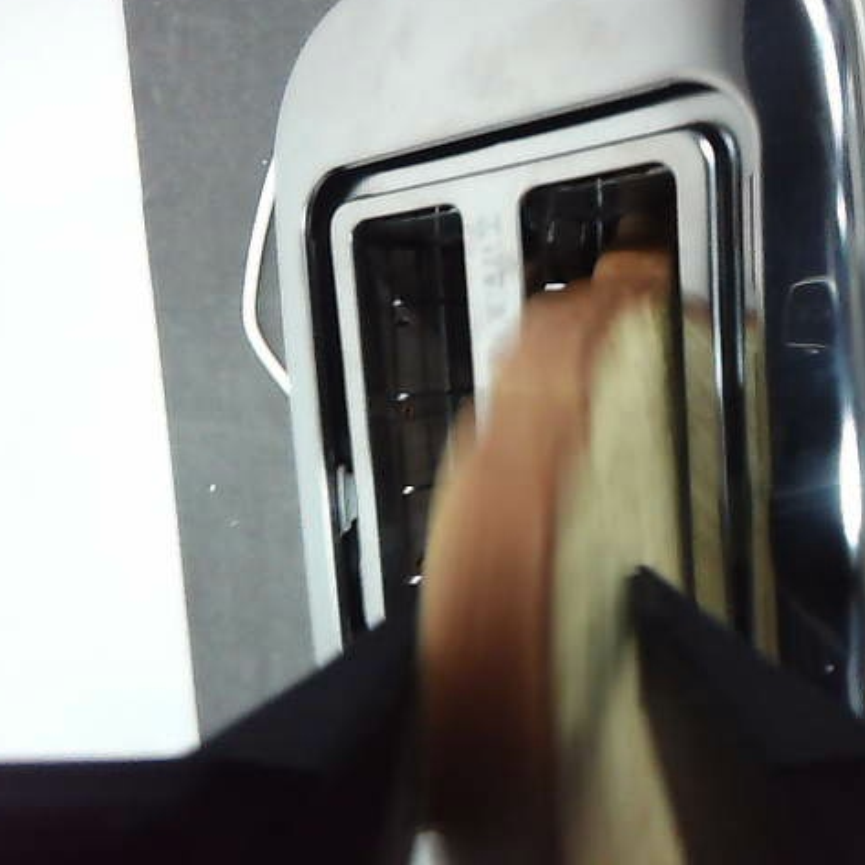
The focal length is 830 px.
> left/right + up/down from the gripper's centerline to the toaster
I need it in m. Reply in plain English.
Needs 0.017 metres to the left and 0.067 metres up to point at the toaster.
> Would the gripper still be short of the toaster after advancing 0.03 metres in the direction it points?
yes
